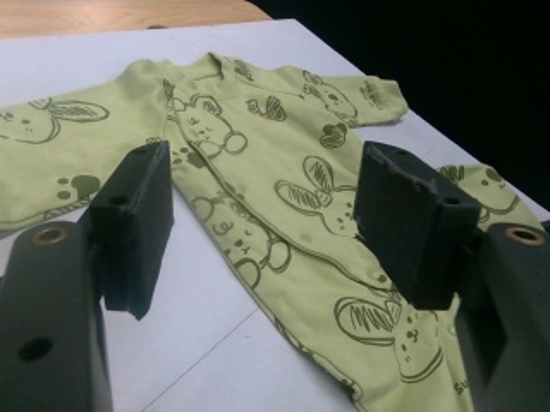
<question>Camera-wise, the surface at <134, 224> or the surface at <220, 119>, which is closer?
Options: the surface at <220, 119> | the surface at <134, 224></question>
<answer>the surface at <134, 224></answer>
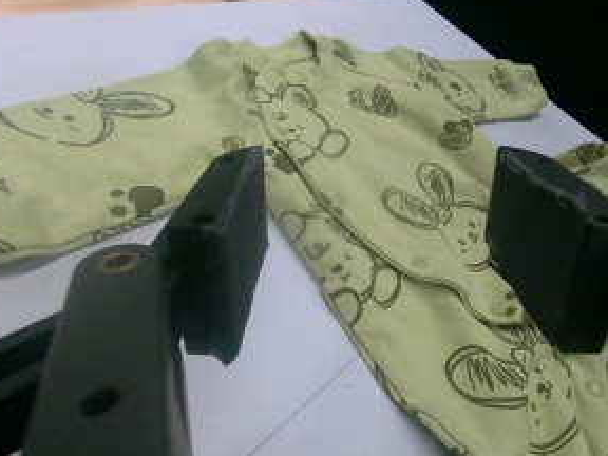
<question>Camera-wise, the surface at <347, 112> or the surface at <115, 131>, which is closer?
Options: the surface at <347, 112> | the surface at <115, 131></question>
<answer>the surface at <115, 131></answer>
